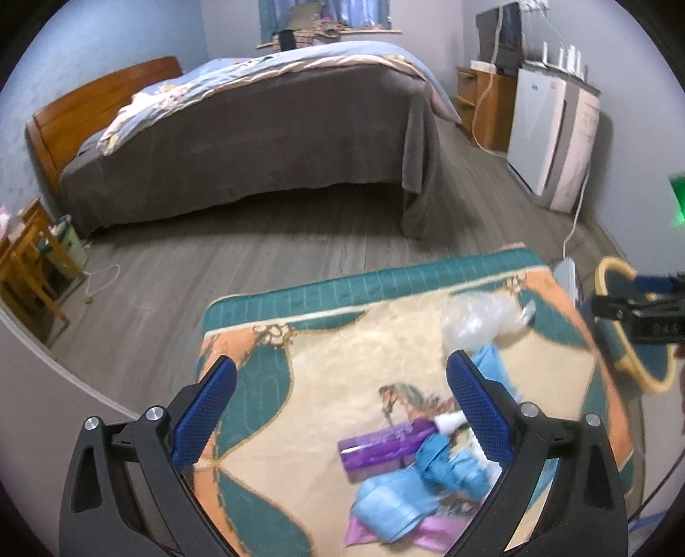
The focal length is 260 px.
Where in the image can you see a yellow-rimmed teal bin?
(651, 362)

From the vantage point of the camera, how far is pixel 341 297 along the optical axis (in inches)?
12.59

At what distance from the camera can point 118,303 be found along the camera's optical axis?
0.682 metres

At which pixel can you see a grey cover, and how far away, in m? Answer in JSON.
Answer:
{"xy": [257, 142], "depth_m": 0.654}

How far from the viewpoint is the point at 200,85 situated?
59.2cm

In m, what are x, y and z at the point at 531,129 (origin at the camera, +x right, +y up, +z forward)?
(0.790, 0.645, 0.755)

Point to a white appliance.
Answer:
(552, 129)

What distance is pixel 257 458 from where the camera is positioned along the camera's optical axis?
8.16 inches

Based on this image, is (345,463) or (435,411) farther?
(435,411)

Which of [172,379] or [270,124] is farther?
[270,124]

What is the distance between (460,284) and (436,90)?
571 mm

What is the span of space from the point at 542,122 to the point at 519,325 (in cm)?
95.9

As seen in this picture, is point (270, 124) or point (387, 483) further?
point (270, 124)

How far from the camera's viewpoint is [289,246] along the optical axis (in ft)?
2.528

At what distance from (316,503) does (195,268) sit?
0.766 m

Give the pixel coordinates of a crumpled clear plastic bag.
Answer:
[480,319]

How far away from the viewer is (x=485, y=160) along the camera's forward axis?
1.156 meters

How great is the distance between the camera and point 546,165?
2.355 feet

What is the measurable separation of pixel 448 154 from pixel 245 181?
3.383 feet

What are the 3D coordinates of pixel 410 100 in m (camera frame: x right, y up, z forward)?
(0.161, 0.435, 0.504)

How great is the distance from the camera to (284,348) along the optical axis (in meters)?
0.287

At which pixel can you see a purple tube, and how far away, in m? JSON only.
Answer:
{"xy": [385, 446], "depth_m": 0.191}
